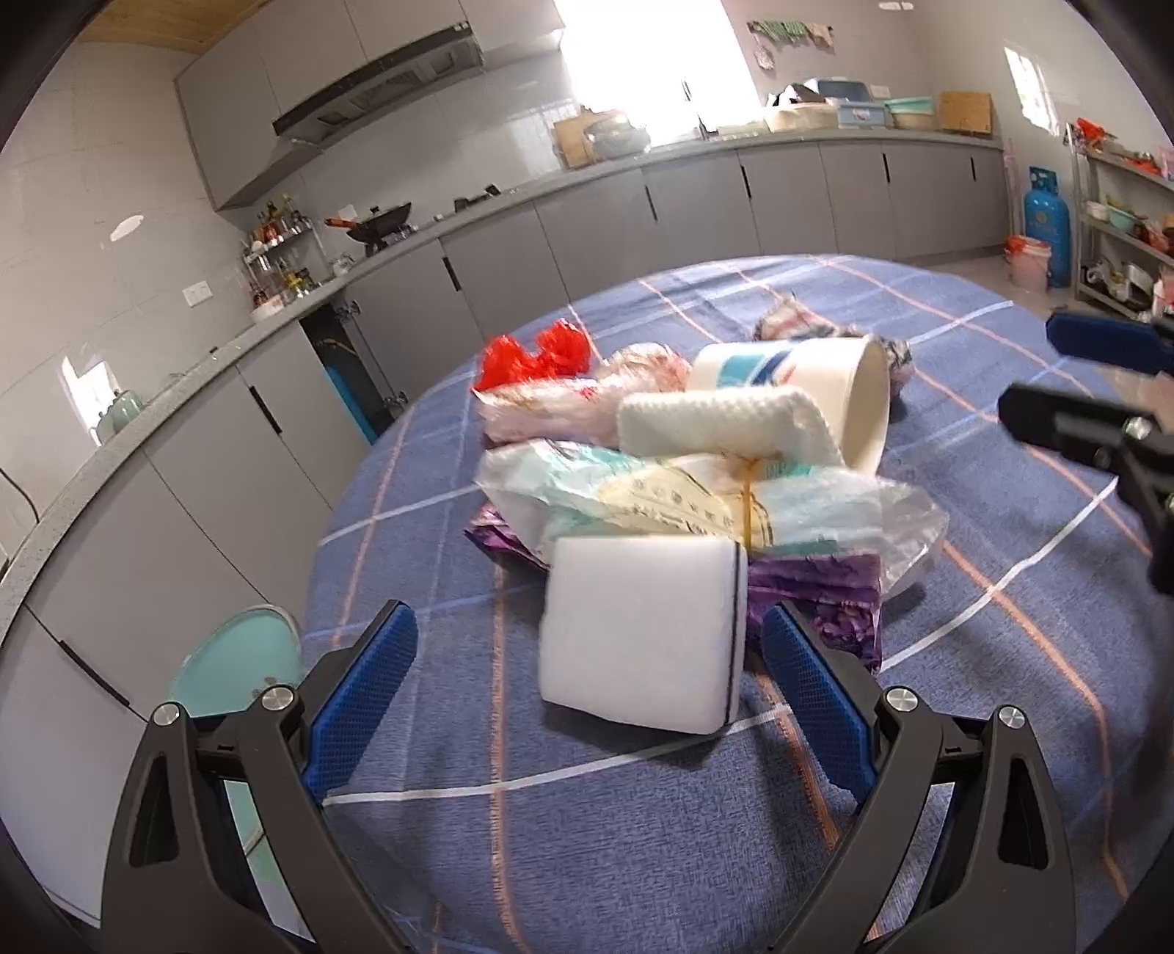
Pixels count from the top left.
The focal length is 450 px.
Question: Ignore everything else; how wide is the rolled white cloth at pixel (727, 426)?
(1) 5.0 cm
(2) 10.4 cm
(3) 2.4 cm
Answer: 3

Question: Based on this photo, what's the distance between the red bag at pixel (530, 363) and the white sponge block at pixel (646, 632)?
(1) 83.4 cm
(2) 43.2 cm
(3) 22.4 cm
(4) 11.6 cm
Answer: 3

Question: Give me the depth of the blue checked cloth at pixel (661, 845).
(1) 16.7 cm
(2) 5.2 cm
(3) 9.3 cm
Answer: 3

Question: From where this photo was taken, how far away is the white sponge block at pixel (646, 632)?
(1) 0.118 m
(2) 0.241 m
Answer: 1

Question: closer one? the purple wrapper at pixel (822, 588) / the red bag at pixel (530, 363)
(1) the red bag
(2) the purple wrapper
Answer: 2

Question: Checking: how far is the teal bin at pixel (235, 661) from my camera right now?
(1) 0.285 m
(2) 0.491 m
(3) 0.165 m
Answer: 1

